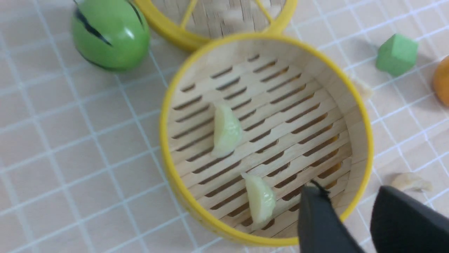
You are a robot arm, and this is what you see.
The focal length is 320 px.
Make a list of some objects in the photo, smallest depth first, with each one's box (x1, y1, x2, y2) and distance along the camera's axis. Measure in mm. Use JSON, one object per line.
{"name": "pale green dumpling", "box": [241, 173, 276, 231], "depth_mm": 304}
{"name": "pale green dumpling", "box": [211, 104, 243, 158], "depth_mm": 316}
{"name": "yellow bamboo steamer basket", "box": [160, 33, 373, 247], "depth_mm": 357}
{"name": "yellow bamboo steamer basket", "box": [134, 0, 297, 51], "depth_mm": 361}
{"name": "beige dumpling", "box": [391, 172, 433, 192], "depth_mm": 395}
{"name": "green block", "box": [376, 34, 418, 77], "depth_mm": 400}
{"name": "beige dumpling", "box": [350, 76, 374, 100], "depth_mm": 417}

